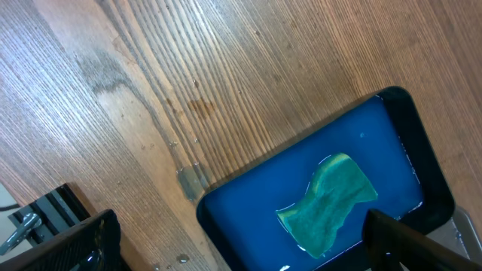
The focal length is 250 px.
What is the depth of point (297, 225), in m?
0.284
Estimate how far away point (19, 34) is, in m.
0.254
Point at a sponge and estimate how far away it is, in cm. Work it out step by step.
Pixel: (340, 187)
Endpoints: (294, 238), (359, 169)
Apparent size = √((359 - 294)² + (238 - 169)²) = 95 px
Physical size ≈ 11.0 cm
Depth = focal length × physical size / apparent size = 250 × 11.0 / 95 = 28.9 cm
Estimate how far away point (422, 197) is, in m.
0.323
